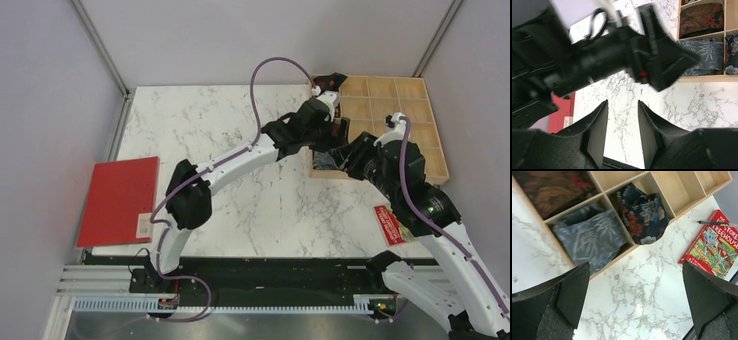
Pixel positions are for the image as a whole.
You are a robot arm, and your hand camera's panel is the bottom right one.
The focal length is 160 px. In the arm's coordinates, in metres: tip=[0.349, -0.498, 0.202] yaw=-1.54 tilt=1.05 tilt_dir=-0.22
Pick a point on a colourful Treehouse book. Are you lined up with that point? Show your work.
Colourful Treehouse book: pixel (713, 243)
Going straight down, the gripper lands at: (606, 265)
Gap right in the picture ≈ 0.288 m
Gap up in the picture ≈ 0.056 m
Picture right, in the arm's axes = (cos(yaw), sin(yaw)) = (cos(-1.54), sin(-1.54)) = (0.031, -1.000)
Picture up, in the arm's axes = (-sin(yaw), cos(yaw)) = (1.000, 0.031)
Move = gap right * picture right + gap up * picture up = 0.288 * (0.031, -1.000) + 0.056 * (1.000, 0.031) = (0.065, -0.286) m
New position = tip + move = (0.349, -0.498) + (0.065, -0.286) = (0.414, -0.784) m
Distance to move = sqrt(0.065^2 + (-0.286)^2) = 0.293 m
Lined up (within 0.02 m)? 0.293 >= 0.02, so no
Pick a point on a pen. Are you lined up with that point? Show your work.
Pen: pixel (717, 223)
Going straight down, the gripper lands at: (606, 265)
Gap right in the picture ≈ 0.296 m
Gap up in the picture ≈ 0.109 m
Picture right, in the arm's axes = (cos(yaw), sin(yaw)) = (cos(-1.54), sin(-1.54)) = (0.031, -1.000)
Picture up, in the arm's axes = (-sin(yaw), cos(yaw)) = (1.000, 0.031)
Move = gap right * picture right + gap up * picture up = 0.296 * (0.031, -1.000) + 0.109 * (1.000, 0.031) = (0.118, -0.293) m
New position = tip + move = (0.349, -0.498) + (0.118, -0.293) = (0.467, -0.791) m
Distance to move = sqrt(0.118^2 + (-0.293)^2) = 0.316 m
Lined up (within 0.02 m)? 0.316 >= 0.02, so no
